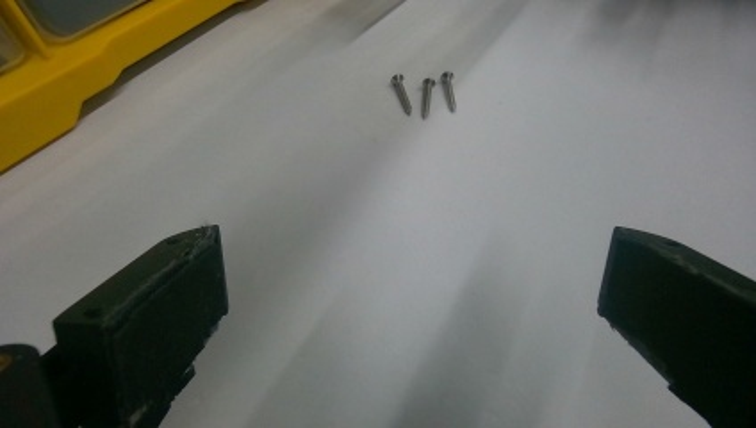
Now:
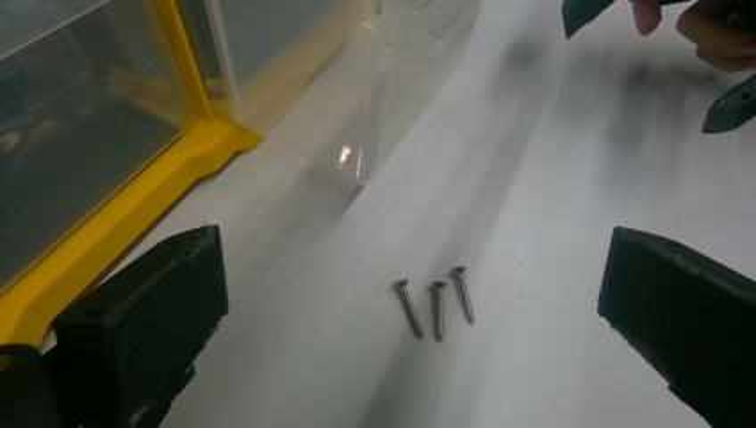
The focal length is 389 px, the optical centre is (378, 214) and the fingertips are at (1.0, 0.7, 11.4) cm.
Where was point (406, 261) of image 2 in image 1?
[404, 69]
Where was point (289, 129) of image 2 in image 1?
out of view
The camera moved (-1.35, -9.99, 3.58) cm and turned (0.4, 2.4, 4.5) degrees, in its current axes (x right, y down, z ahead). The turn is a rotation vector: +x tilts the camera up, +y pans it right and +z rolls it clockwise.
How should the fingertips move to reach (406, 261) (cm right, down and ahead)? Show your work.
Match in image 1: (404, 69)
Lens distortion: small
Without the rotation = (404, 69) rotated by (-0.4, -2.4, -4.5) degrees = (376, 71)
Disparity in y = 71 - 261 = -190 px
Pixels from centre = 71 - 214 = -143 px
Depth = (focal length · move down - pixels from centre · move ahead) / disparity = (389 · (-9.99) - (-143) · 3.58) / (-190) = (-3886.11 - (-511.94)) / (-190) = -3374.17 / (-190) = 17.8 cm
Right of the camera = (x - centre x) · depth / focal length = (406 - 378) · 17.8 / 389 = 1.3 cm
Down from the camera = (y - centre y) · depth / focal length = (261 - 214) · 17.8 / 389 = 2.2 cm
Offset = (right, down, depth) - fingertips = (1.3, 2.2, 17.8) - (1.0, 0.7, 11.4) = (0.3, 1.5, 6.4) cm
If I closed now, would that point be between the fingertips? no
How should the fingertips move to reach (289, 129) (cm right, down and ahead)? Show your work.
Match in image 1: out of view, so can't triangulate
Depth ≈ 21.1 cm
Right of the camera = (x - centre x) · depth / focal length = (289 - 378) · 21.1 / 389 = -4.8 cm
Down from the camera = (y - centre y) · depth / focal length = (129 - 214) · 21.1 / 389 = -4.6 cm
Offset = (right, down, depth) - fingertips = (-4.8, -4.6, 21.1) - (1.0, 0.7, 11.4) = (-5.8, -5.3, 9.7) cm
If I closed now, would that point be between the fingertips? no
